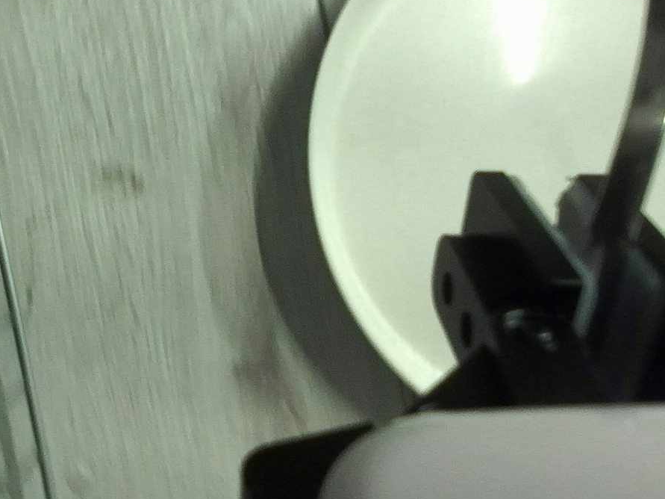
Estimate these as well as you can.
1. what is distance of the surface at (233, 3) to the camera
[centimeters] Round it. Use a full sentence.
The camera sees the surface at (233, 3) at a depth of 34 cm.
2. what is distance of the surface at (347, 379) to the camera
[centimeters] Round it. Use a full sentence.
The camera sees the surface at (347, 379) at a depth of 35 cm.
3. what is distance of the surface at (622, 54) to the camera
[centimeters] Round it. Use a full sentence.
The camera sees the surface at (622, 54) at a depth of 39 cm.
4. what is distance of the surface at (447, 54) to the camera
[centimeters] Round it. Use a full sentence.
The camera sees the surface at (447, 54) at a depth of 37 cm.
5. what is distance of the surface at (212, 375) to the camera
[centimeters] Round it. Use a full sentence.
The camera sees the surface at (212, 375) at a depth of 33 cm.
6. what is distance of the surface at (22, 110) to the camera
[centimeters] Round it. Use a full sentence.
The camera sees the surface at (22, 110) at a depth of 31 cm.
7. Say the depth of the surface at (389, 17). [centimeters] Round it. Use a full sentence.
The camera sees the surface at (389, 17) at a depth of 36 cm.
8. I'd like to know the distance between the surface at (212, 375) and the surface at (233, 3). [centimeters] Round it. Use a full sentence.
The direct distance between the surface at (212, 375) and the surface at (233, 3) works out to 16 cm.
